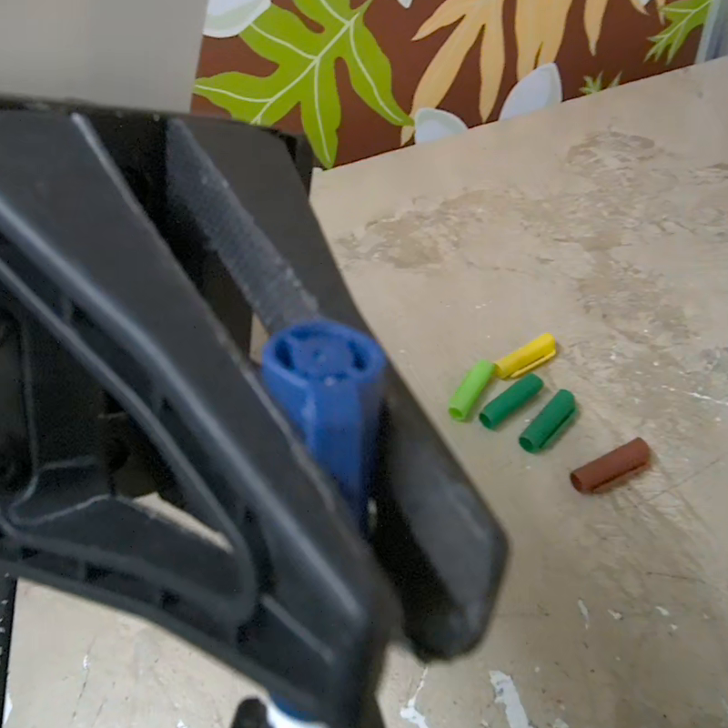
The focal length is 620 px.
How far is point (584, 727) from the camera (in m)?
0.246
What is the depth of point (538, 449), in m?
0.336
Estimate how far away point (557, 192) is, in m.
0.506
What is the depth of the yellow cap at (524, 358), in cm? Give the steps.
Real size ~ 4.2 cm
Opposite edges: (497, 374), (555, 342)
Apparent size = sqrt((555 - 497)**2 + (374 - 342)**2) = 66 px
Distance = focal length * real size / apparent size = 620 * 4.2 / 66 = 39.5 cm
